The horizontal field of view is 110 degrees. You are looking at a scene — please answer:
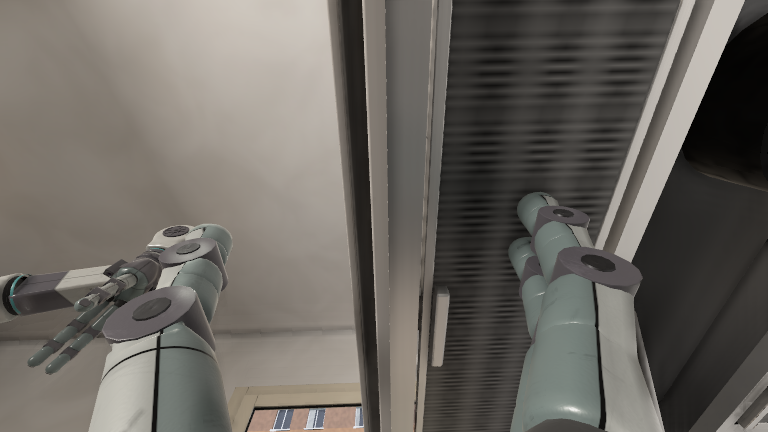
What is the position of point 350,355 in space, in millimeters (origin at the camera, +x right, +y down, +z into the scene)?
(-193, 804, 1566)

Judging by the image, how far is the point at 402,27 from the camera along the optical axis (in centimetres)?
10.7

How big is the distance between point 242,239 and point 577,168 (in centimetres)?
156.8

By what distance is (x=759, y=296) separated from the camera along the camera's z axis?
31.9cm

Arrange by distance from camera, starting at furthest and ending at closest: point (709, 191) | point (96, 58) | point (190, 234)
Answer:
point (96, 58) → point (709, 191) → point (190, 234)

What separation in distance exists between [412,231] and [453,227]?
0.02 metres

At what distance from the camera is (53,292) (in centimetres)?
50.1

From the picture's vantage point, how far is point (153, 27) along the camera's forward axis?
104.7 cm

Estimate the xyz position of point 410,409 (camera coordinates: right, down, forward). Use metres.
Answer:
(0.021, 0.150, 0.211)

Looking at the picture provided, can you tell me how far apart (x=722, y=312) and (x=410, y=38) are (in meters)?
0.53

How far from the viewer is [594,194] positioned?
139 mm

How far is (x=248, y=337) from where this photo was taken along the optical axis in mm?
1695

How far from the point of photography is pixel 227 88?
44.93 inches

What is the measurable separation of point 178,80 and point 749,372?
1606 mm

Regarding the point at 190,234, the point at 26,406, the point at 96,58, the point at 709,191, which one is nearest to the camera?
the point at 190,234

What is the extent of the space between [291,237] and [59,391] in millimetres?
1430

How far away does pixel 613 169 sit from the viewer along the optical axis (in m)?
0.13

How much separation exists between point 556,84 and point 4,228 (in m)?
2.38

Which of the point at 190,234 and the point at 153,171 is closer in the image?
the point at 190,234

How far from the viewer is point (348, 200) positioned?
0.14m

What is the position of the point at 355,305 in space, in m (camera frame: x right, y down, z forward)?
(-0.017, 0.054, 0.163)

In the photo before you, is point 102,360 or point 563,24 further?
point 102,360

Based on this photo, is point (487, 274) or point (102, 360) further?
point (102, 360)
